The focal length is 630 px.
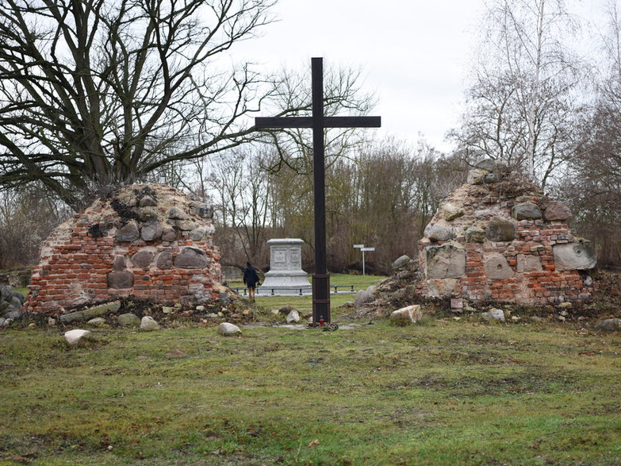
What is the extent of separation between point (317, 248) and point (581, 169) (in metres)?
18.6

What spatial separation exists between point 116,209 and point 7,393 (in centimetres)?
661

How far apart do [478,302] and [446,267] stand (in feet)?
2.71

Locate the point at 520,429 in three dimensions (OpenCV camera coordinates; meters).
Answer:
(1.47, 1.37, 4.36)

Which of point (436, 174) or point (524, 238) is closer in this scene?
point (524, 238)

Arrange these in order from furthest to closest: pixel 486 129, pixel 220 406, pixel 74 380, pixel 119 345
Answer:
1. pixel 486 129
2. pixel 119 345
3. pixel 74 380
4. pixel 220 406

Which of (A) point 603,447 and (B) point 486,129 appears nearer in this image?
(A) point 603,447

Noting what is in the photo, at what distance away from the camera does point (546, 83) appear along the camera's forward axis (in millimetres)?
22312

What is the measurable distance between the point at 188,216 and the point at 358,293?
12.6 feet

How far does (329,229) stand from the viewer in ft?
118

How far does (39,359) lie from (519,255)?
26.4ft

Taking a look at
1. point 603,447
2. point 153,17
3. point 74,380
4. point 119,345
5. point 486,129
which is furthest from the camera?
point 486,129

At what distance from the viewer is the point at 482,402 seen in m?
5.36

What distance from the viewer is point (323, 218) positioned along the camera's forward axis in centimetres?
1061

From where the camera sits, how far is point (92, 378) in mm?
6707

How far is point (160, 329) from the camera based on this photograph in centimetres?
1045

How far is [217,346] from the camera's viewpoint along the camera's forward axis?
867cm

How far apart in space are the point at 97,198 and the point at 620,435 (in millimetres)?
11087

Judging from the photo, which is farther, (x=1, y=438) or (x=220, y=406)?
(x=220, y=406)

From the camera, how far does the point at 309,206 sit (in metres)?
34.4

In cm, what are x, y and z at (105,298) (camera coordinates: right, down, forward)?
(-376, 121, 1158)

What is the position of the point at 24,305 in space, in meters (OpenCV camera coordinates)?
(-5.24, 1.32, 11.56)

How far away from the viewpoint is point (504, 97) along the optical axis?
23685 mm
